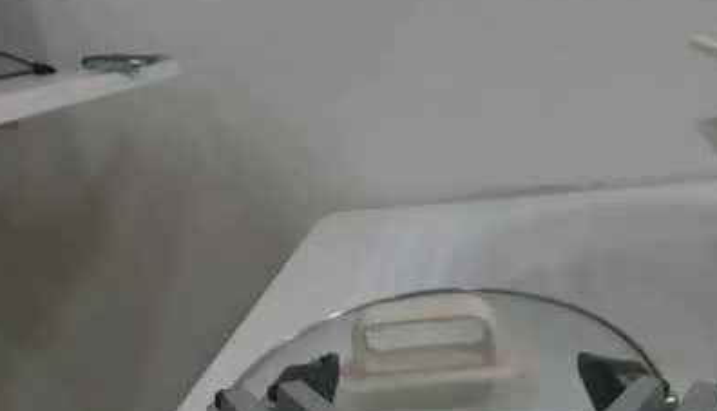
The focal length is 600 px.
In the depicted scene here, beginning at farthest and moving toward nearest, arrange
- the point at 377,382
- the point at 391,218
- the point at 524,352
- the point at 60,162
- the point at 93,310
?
the point at 93,310 > the point at 60,162 > the point at 391,218 > the point at 524,352 > the point at 377,382

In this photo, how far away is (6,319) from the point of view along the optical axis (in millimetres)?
947

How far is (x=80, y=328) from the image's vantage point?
3.034ft

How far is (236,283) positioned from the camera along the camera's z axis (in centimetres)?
84.3

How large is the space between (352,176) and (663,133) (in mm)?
375

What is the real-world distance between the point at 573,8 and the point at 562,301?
348mm

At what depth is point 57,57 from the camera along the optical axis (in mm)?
789

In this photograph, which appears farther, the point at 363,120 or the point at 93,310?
the point at 93,310

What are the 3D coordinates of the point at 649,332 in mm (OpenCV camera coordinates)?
(207, 90, 399)

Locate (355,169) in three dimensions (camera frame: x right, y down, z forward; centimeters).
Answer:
(-0.1, -4.4, 75.0)

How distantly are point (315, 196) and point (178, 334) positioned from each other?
30.9 centimetres

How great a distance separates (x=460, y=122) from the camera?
70.1cm

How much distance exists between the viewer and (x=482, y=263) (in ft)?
1.80

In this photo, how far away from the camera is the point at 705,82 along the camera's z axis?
622mm

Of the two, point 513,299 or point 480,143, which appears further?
point 480,143

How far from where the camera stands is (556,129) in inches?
26.65

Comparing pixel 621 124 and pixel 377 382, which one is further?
pixel 621 124

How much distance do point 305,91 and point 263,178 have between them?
127 mm

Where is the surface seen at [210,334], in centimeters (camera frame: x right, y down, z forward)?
(-20.9, 18.6, 88.0)

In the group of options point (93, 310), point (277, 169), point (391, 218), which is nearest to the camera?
point (391, 218)

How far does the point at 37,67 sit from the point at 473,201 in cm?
52.8

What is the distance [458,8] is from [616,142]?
9.35 inches

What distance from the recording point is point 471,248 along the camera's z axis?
0.58m
